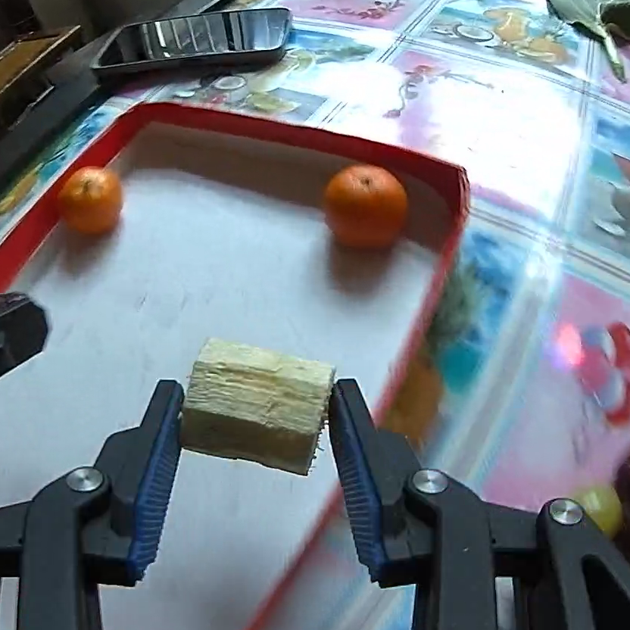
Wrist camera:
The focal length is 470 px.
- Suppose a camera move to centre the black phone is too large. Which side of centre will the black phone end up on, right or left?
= right
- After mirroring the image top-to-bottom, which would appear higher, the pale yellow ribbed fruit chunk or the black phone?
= the pale yellow ribbed fruit chunk
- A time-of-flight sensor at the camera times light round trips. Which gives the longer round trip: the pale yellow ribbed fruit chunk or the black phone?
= the black phone
